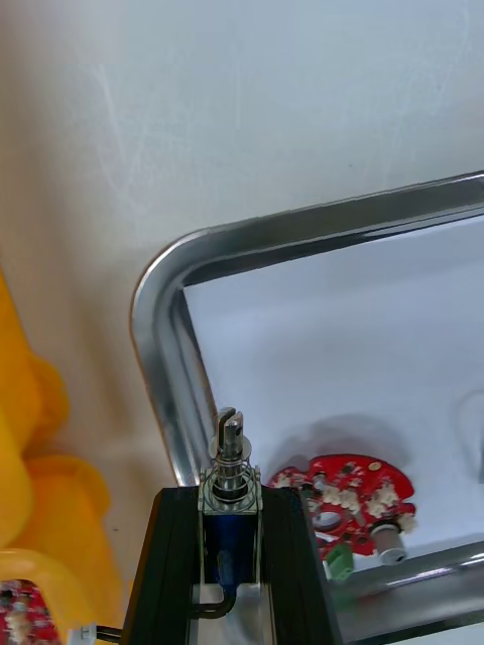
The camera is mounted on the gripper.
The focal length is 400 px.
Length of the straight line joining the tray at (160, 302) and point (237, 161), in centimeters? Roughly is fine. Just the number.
7

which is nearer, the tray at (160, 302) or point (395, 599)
tray at (160, 302)

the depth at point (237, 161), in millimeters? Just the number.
172

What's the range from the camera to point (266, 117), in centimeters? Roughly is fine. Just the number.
17

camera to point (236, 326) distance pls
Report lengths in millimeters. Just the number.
192

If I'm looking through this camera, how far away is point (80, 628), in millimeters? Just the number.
158

